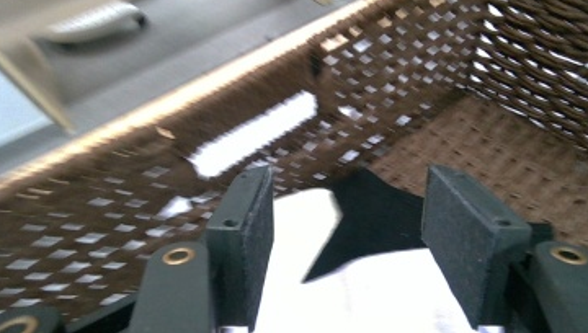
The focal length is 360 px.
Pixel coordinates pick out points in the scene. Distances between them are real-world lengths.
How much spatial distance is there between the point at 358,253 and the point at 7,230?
159 mm

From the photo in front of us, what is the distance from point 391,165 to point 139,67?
5.002ft

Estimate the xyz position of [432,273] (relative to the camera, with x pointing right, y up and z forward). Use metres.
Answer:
(0.067, -0.052, 0.167)

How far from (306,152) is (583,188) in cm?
18.4

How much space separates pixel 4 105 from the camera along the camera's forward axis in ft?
3.871

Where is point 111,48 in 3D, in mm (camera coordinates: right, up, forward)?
(-827, 539, 1661)

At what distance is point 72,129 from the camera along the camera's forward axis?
1.344 meters

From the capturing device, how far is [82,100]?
1.456m

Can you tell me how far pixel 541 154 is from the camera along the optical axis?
0.242m

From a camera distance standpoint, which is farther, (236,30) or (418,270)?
(236,30)

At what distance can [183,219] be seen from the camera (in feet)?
0.663

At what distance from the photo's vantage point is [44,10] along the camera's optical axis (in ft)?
3.676

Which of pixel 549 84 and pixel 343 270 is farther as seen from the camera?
pixel 549 84

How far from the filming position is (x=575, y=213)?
0.213 m

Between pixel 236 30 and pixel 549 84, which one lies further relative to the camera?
pixel 236 30

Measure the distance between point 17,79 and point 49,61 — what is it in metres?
0.606

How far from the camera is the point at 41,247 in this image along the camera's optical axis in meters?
0.168
